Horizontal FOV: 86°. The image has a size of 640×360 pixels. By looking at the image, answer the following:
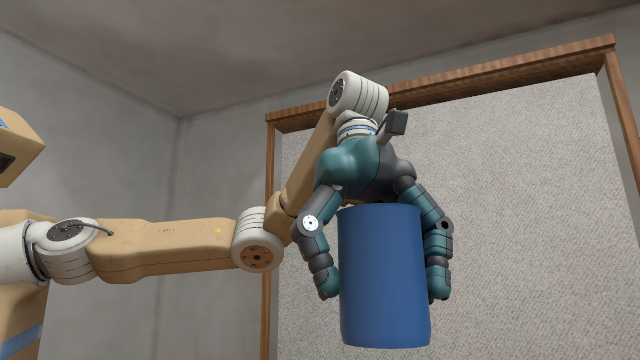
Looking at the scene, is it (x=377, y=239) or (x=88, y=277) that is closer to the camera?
(x=377, y=239)

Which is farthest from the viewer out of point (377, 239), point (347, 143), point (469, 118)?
point (469, 118)

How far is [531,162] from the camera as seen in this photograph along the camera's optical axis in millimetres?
1807

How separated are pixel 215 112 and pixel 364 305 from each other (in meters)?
4.18

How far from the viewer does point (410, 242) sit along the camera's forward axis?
0.34 meters

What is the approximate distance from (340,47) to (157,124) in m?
2.44

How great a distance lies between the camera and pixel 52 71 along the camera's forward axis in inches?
122.20

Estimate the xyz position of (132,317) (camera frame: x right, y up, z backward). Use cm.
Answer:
(-193.6, -142.0, -352.3)

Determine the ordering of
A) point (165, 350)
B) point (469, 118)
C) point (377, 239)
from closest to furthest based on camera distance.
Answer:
point (377, 239), point (469, 118), point (165, 350)

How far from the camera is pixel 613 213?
63.51 inches

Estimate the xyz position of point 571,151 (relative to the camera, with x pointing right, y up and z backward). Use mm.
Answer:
(1285, 146, -1744)

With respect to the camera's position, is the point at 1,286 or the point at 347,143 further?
the point at 1,286

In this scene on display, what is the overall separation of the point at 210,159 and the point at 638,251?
12.228 feet

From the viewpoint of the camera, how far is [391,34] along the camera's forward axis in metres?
2.88

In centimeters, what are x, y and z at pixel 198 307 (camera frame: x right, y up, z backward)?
(-127.6, -133.9, -358.3)

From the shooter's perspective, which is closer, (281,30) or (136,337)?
(281,30)

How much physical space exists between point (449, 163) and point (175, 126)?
357.3cm

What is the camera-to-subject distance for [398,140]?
2.14m

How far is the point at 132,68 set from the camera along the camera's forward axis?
10.882 ft

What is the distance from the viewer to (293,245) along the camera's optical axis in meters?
2.27

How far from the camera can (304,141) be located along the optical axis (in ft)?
7.99

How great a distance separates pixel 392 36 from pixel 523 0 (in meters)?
0.98

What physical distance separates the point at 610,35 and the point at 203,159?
3722mm
